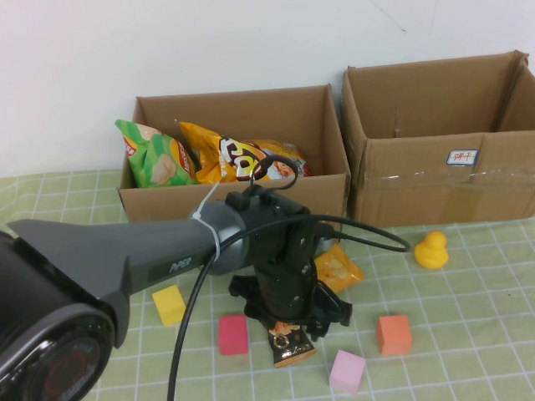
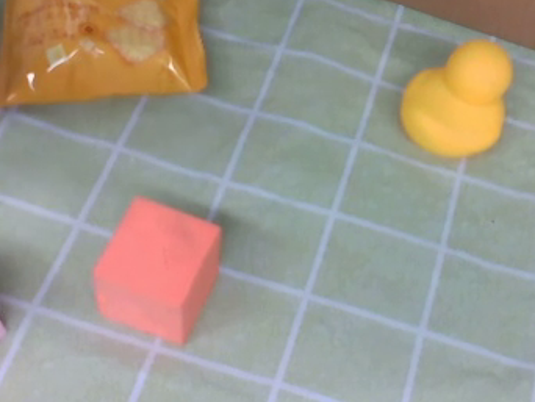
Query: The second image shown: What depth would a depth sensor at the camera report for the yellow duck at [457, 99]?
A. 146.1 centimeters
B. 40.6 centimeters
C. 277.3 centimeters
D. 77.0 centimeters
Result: B
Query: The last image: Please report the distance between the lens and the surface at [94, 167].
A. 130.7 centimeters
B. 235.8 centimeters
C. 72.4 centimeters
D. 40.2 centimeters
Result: D
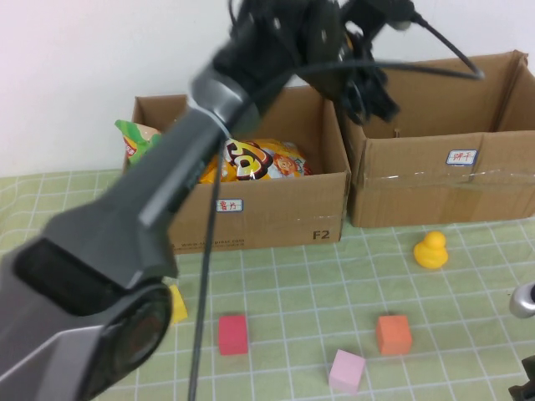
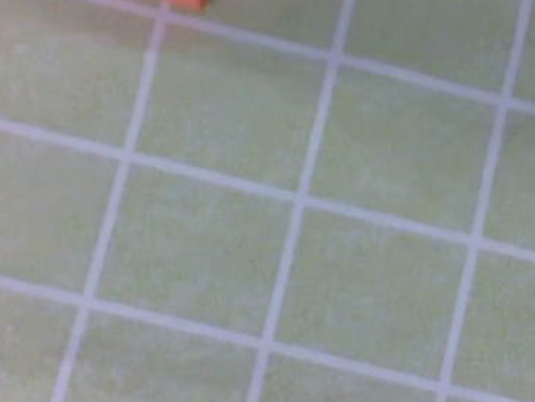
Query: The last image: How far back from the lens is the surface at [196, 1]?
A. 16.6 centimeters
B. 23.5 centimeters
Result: B
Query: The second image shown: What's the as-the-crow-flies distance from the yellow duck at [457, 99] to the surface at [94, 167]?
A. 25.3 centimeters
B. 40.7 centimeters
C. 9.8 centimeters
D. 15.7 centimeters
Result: D
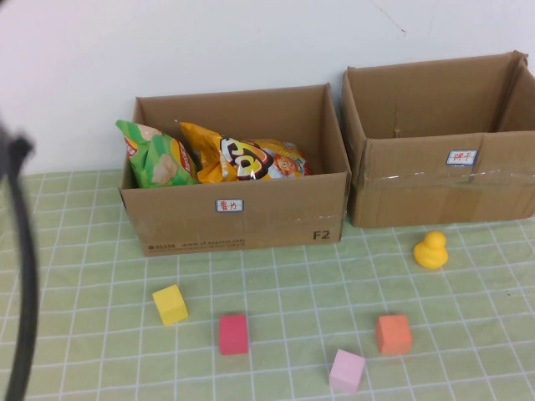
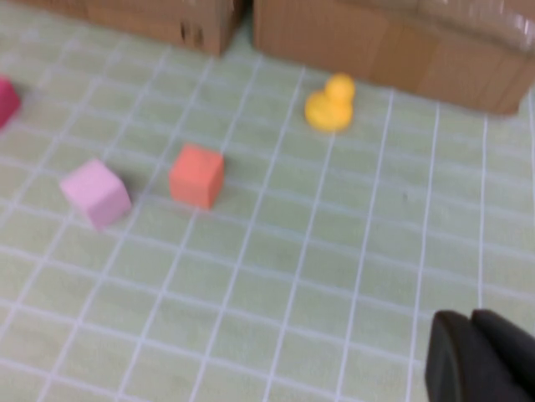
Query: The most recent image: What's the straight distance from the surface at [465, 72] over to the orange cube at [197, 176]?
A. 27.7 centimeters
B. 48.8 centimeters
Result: A
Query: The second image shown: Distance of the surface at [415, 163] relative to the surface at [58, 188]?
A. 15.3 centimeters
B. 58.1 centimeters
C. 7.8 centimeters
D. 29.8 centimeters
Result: A
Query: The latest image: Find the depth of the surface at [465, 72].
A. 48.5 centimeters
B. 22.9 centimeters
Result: A
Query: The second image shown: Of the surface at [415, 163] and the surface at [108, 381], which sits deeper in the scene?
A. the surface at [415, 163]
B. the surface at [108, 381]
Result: A
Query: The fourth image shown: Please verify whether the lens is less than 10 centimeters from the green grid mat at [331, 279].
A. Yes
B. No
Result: B
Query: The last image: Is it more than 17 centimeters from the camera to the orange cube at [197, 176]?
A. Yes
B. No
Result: A
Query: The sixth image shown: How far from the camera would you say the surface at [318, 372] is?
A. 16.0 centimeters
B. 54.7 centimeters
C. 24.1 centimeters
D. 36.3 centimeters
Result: D
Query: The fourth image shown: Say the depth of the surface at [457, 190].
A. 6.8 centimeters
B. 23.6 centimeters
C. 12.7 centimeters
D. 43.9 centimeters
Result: B
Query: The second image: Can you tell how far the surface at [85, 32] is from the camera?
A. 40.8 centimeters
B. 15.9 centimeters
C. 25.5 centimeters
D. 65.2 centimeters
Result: A
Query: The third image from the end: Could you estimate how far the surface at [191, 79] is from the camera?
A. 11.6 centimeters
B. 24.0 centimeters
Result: B
